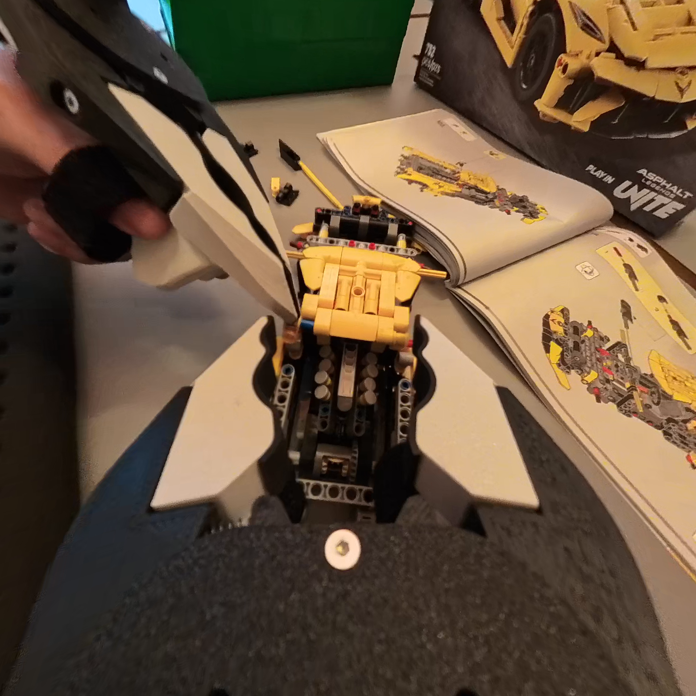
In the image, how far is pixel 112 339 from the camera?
206 millimetres

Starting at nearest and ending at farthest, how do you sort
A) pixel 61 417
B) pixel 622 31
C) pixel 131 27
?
pixel 131 27, pixel 61 417, pixel 622 31

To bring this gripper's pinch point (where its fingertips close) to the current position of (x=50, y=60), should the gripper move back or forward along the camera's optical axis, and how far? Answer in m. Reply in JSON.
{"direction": "back", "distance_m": 0.065}

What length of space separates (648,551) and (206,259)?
0.282 meters

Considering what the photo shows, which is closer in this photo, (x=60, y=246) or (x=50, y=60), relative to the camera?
(x=50, y=60)

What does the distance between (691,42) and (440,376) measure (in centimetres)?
37.5

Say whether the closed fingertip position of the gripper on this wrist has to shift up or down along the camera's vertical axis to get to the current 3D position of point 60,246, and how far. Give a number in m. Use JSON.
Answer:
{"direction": "up", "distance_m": 0.035}

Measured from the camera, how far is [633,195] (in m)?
0.298

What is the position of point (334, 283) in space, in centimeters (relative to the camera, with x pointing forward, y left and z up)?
(15.8, 0.7, 3.5)

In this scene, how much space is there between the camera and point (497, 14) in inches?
12.58

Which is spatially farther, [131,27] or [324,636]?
[131,27]

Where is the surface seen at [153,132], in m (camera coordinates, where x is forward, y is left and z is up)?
(0.108, 0.072, 0.080)

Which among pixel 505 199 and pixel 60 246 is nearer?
pixel 60 246

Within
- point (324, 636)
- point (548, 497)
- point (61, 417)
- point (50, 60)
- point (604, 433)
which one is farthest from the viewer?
point (604, 433)

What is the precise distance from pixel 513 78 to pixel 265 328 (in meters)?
0.431

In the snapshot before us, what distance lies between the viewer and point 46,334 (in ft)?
0.618

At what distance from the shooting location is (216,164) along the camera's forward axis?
13.6 cm

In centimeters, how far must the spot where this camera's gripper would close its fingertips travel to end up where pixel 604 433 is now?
19.4

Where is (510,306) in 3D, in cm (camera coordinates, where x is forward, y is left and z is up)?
(22.9, -12.8, 3.2)

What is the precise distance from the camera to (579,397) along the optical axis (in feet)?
0.679

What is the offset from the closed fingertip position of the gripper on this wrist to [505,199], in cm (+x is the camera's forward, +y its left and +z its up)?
(13.5, -15.6, 13.1)

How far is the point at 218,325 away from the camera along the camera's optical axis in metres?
0.218

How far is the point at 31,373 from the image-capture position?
0.567 feet

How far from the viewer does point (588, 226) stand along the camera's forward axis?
0.906 feet

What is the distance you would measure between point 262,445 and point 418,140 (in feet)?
1.348

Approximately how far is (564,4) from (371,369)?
404mm

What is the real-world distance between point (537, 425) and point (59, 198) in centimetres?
18.1
